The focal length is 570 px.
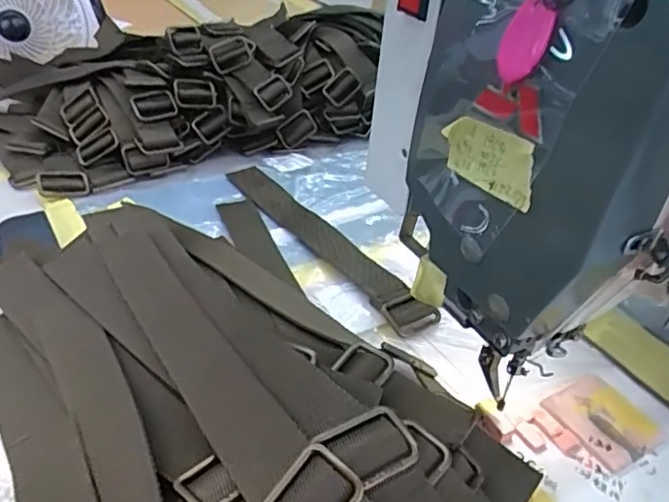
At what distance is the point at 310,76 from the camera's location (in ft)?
2.107

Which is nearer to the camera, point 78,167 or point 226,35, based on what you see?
point 78,167

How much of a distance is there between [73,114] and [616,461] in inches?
22.26

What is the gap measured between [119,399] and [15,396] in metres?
0.075

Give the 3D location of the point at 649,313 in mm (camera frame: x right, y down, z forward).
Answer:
(241, 48, 435)

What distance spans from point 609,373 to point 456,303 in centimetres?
15.8

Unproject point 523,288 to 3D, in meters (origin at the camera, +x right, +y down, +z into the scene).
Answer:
(0.078, 0.015, 0.234)

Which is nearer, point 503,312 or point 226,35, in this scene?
point 503,312

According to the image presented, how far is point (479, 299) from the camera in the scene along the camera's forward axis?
0.874 ft

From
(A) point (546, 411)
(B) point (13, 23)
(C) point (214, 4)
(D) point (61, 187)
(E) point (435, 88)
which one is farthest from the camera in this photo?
(C) point (214, 4)

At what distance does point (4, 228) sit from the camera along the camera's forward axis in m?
0.471

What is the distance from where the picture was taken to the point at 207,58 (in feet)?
1.936

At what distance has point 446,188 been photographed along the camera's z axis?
25.4 centimetres

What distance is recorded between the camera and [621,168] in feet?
0.631

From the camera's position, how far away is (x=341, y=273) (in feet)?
1.453

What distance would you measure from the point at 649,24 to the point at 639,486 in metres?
0.259

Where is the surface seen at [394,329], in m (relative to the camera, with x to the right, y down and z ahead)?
(0.042, 0.056, 0.398)

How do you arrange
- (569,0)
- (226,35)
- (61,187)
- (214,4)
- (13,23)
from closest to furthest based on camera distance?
(569,0) → (61,187) → (226,35) → (13,23) → (214,4)

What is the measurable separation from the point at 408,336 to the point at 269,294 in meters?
0.102

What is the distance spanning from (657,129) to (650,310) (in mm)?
297

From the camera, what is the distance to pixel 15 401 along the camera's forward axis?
1.065ft

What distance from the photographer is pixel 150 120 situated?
22.24 inches

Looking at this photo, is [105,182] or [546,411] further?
[105,182]
